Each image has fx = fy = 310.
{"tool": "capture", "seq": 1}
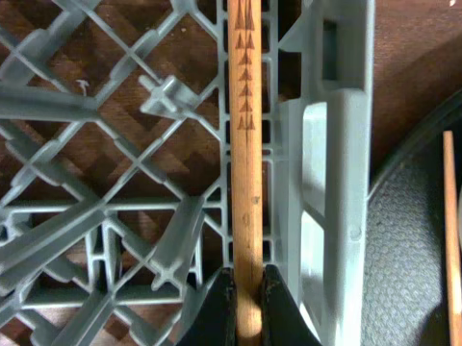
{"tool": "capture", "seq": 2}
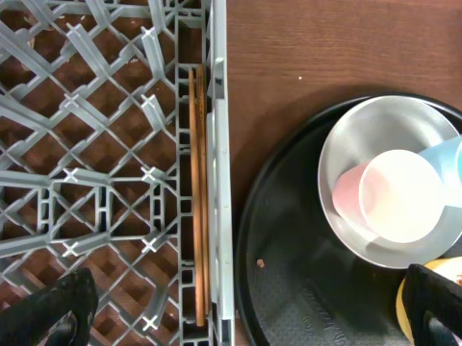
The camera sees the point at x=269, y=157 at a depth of 32 cm.
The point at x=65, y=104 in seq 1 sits 14 cm from the camera.
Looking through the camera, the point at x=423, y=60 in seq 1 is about 18 cm away.
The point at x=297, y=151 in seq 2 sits 34 cm from the camera.
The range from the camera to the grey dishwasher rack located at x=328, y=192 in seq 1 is 9 cm.
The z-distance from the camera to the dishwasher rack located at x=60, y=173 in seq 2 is 30 cm.
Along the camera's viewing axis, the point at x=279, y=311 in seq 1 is 7 cm out.
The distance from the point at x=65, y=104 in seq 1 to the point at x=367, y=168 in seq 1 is 13 cm.
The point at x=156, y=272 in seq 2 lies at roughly 31 cm from the camera.
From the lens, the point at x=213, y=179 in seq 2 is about 26 cm away.
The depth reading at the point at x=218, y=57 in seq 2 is 24 cm.
